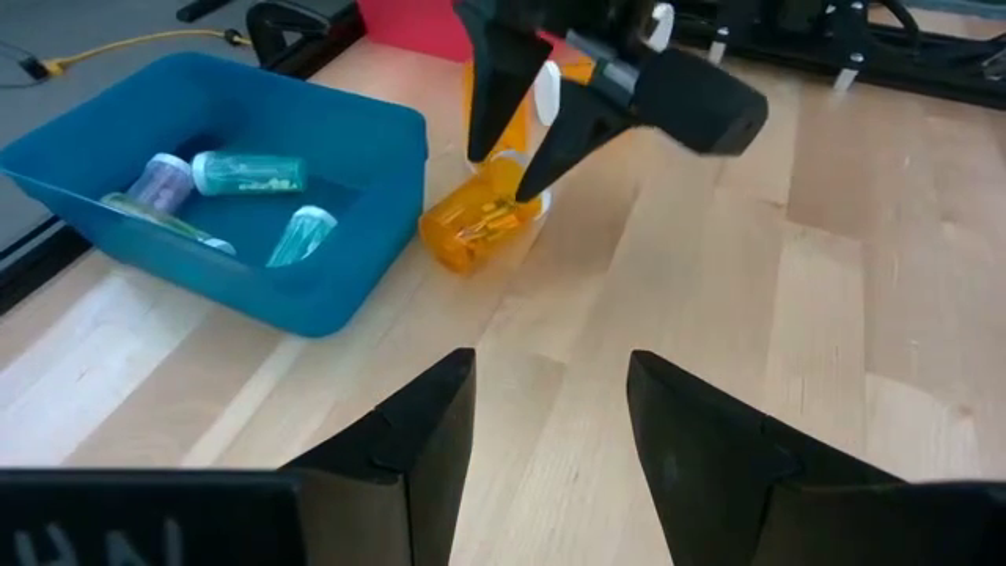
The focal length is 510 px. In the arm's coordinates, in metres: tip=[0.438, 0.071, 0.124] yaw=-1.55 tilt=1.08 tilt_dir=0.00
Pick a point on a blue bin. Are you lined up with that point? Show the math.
Blue bin: at (348, 268)
Where the gripper would land if it went straight down: (521, 549)
Error right in the picture ≈ -0.085 m
Error up in the picture ≈ 0.115 m
Picture right, in the arm's axes = (cos(yaw), sin(yaw)) = (cos(-1.55), sin(-1.55)) = (0.021, -1.000)
Picture up, in the arm's axes = (-sin(yaw), cos(yaw)) = (1.000, 0.021)
Move = error right × picture right + error up × picture up = -0.085 × (0.021, -1.000) + 0.115 × (1.000, 0.021) = (0.113, 0.087) m
New position = tip + move = (0.438, 0.071) + (0.113, 0.087) = (0.551, 0.158) m
Distance to move = √(0.113² + 0.087²) = 0.143 m
Lined up (within 0.02 m)? 0.143 ≥ 0.02, so no
